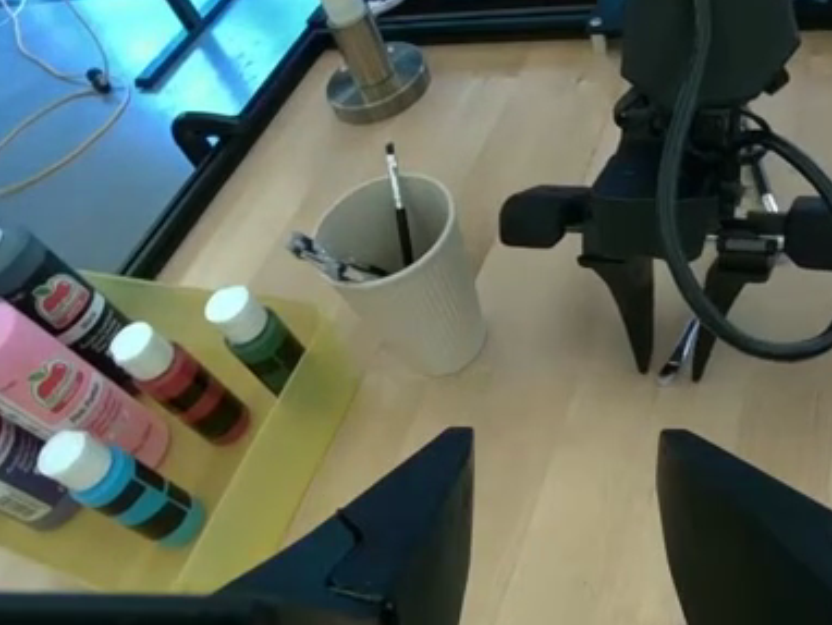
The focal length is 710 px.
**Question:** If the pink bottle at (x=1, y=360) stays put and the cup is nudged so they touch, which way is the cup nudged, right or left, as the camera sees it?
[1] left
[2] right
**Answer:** 1

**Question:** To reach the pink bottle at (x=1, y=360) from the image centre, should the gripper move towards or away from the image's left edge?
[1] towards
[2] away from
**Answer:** 1

